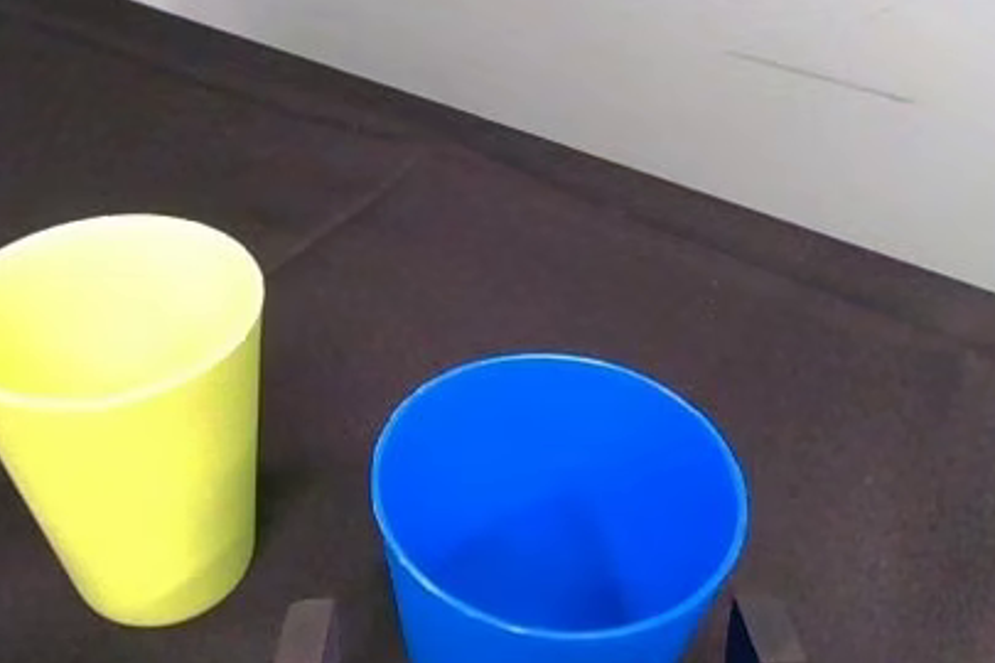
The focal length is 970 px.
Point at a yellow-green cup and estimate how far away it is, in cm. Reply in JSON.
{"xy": [114, 411], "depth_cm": 17.4}
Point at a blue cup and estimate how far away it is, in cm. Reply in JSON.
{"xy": [563, 558], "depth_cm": 21.2}
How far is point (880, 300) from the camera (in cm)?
34.6
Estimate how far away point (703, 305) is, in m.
0.341
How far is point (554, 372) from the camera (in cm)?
19.0
